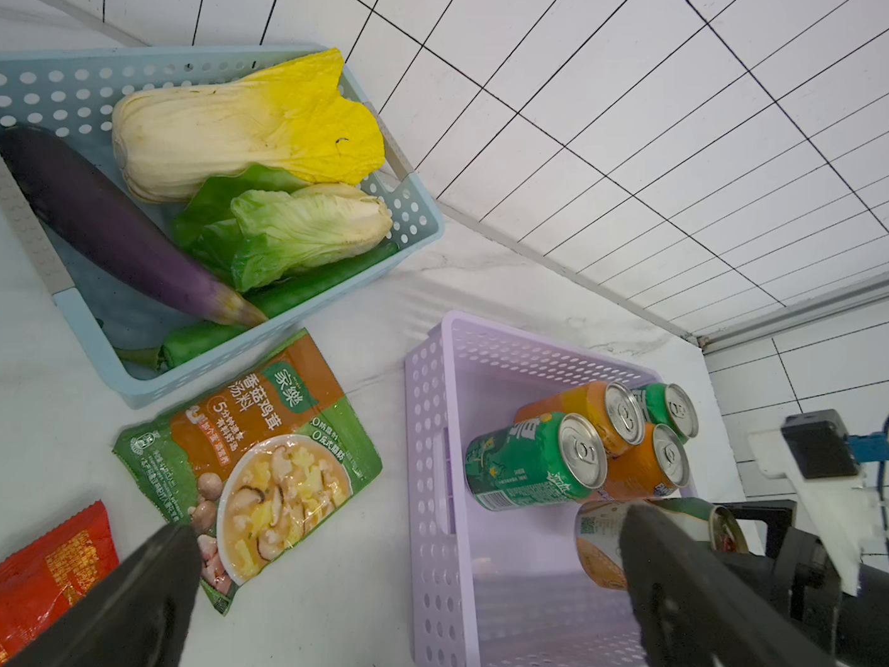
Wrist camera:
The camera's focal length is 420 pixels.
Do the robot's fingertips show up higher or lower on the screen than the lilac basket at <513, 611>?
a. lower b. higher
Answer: b
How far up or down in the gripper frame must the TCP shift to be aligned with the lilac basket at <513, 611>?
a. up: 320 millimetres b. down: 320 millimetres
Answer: b
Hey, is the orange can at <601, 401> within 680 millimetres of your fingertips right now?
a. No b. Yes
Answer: b
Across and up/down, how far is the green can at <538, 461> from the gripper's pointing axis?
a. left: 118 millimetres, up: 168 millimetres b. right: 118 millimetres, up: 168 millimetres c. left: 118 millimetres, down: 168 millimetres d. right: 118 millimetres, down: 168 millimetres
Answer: d
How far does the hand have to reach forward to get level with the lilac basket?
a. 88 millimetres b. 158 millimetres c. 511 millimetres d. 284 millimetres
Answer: b
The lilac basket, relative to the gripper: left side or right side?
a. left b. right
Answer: b
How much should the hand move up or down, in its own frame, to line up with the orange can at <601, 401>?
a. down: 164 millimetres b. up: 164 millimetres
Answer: a
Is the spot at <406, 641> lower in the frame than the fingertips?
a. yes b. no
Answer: a
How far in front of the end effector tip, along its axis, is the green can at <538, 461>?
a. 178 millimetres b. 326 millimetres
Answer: a
